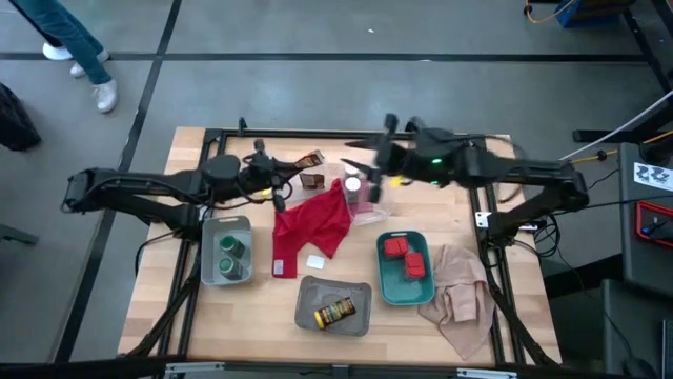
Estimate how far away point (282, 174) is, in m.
0.779
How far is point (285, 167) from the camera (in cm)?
79.4
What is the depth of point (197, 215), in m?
0.943
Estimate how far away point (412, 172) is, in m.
0.639
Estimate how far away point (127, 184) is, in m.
0.704
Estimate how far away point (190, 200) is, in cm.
73.2
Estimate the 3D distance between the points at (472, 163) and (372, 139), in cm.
19.2
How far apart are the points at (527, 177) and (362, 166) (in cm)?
30.9
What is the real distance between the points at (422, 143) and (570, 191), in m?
0.330
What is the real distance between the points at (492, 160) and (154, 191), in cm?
69.2
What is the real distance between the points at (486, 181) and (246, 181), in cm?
49.8
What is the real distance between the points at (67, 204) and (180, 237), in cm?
28.3
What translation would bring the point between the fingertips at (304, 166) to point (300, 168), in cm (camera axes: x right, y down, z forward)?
-0.9, 0.6, -1.1
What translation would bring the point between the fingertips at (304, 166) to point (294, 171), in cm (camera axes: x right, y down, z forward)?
-2.1, 1.1, -1.8
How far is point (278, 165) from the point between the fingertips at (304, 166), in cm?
6.9
